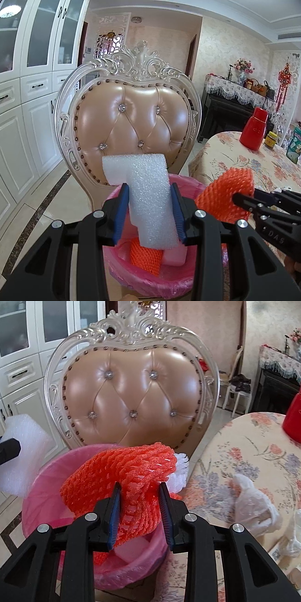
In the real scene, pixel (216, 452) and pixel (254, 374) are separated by 8.0 ft, point to point.
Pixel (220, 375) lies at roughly 7.7 ft from the camera.
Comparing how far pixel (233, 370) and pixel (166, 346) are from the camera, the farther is pixel (233, 370).
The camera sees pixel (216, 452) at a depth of 1.2 ft.
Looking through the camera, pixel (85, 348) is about 1.2 ft away.
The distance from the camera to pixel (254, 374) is 6.1 ft.
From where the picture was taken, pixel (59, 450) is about 4.4 ft away.
